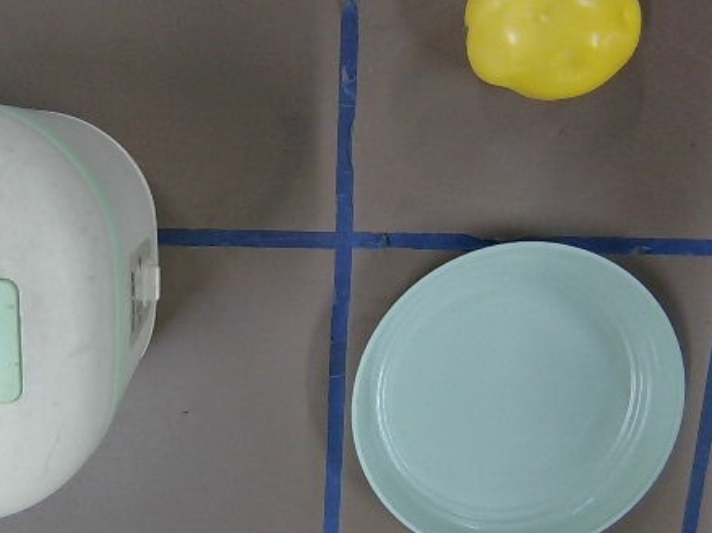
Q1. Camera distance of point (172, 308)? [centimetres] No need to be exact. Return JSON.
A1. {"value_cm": 44}

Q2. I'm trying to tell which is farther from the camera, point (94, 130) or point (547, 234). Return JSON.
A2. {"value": "point (547, 234)"}

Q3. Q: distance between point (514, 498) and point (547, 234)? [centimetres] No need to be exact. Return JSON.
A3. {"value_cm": 17}

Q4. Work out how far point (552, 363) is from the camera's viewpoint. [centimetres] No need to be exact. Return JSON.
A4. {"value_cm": 46}

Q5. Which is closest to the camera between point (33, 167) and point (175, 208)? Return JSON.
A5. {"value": "point (33, 167)"}

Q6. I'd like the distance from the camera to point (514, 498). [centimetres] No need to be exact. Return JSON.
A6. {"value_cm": 48}

